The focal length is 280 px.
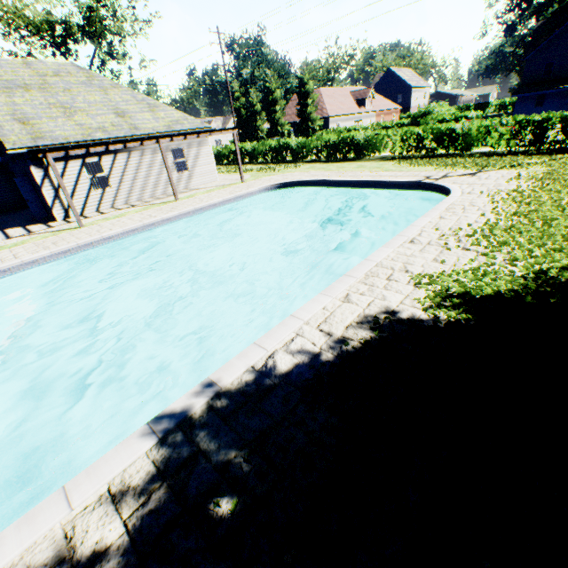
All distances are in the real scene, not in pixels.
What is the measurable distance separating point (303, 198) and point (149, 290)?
10.1 metres

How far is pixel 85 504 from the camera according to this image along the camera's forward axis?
261cm

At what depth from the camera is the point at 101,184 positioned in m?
15.9

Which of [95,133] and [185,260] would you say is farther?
[95,133]

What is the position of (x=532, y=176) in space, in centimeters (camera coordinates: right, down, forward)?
(945, -411, 1082)

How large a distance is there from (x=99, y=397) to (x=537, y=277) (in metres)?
9.41

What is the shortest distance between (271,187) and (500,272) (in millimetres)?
13465

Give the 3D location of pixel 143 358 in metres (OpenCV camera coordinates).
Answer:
(-3.93, 2.10, 7.94)

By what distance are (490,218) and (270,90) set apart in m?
47.3

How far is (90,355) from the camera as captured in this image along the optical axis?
8281 millimetres

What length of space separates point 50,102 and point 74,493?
64.5 ft

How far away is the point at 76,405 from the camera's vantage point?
663 cm

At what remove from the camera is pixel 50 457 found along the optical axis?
550cm

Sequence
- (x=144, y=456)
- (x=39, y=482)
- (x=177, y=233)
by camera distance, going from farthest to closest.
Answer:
(x=177, y=233)
(x=39, y=482)
(x=144, y=456)

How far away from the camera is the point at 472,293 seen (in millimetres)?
4652

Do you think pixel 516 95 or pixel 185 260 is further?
pixel 516 95

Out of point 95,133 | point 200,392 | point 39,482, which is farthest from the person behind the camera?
point 95,133

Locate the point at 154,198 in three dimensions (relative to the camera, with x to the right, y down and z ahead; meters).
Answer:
(-7.91, -5.24, 17.39)

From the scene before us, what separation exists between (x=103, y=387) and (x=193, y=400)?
16.8ft

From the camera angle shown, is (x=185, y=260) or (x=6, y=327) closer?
(x=6, y=327)

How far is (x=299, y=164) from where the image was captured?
77.0ft

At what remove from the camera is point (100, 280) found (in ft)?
37.2

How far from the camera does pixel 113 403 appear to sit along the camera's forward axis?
659cm
